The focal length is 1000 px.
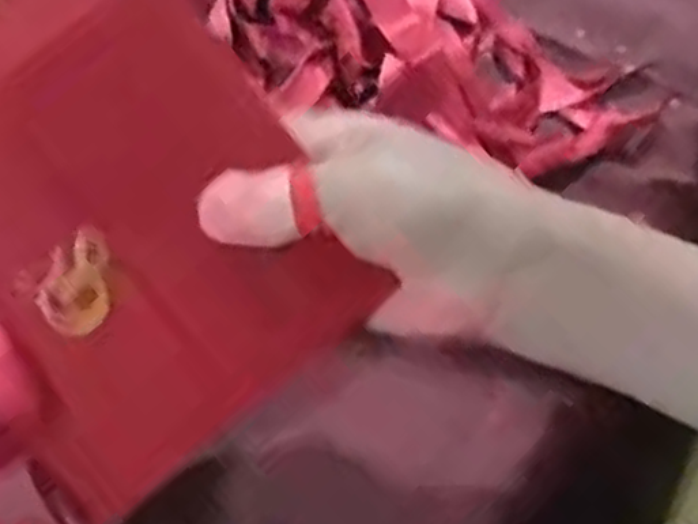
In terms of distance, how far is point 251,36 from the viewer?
0.507 metres

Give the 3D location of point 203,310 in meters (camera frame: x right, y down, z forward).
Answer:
(-0.051, 0.017, 0.348)

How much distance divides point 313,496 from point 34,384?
12.0cm

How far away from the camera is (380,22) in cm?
50.1

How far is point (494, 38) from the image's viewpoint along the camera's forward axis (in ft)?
1.664

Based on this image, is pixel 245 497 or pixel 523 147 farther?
pixel 523 147

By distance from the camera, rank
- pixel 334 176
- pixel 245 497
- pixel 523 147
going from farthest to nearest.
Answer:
pixel 523 147
pixel 245 497
pixel 334 176

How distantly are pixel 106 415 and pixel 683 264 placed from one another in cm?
20.9

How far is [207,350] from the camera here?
351 millimetres

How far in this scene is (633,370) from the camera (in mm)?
366

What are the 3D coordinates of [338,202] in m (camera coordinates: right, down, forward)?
(-0.004, -0.020, 0.331)

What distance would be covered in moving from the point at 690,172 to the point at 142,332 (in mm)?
278

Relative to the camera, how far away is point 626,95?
0.490 m

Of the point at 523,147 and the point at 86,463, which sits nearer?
the point at 86,463

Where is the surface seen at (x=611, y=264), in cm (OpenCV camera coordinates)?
(9.0, 0.1, 34.0)

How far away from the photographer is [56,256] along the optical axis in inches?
13.27

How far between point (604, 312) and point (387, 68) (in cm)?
19.1

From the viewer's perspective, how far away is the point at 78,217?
0.337 metres

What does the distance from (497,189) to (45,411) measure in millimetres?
167

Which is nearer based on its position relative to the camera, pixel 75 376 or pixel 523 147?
pixel 75 376

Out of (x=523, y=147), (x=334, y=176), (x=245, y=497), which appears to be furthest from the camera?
(x=523, y=147)

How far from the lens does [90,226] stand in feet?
1.109

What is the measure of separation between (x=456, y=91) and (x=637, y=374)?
0.178 m
